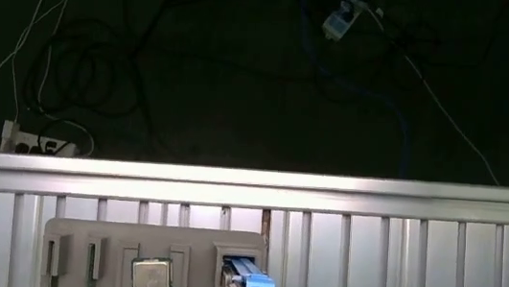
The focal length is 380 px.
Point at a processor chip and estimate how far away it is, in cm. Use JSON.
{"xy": [151, 274], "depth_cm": 34.5}
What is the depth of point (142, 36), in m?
1.212
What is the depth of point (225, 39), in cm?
121.9
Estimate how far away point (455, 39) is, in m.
1.251
